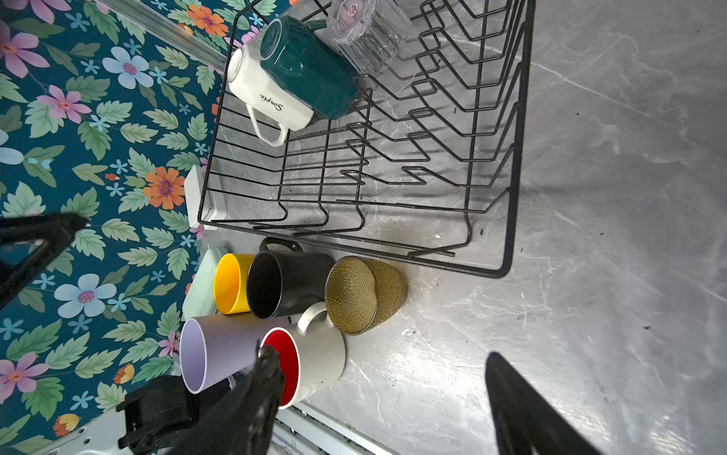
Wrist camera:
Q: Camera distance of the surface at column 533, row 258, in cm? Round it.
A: 24 centimetres
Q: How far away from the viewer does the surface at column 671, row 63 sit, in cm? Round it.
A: 20 centimetres
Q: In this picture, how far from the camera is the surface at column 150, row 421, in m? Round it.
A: 0.36 metres
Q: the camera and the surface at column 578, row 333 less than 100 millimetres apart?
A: No
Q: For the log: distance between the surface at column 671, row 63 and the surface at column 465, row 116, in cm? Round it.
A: 16 centimetres
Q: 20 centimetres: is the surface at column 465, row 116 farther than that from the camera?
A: Yes
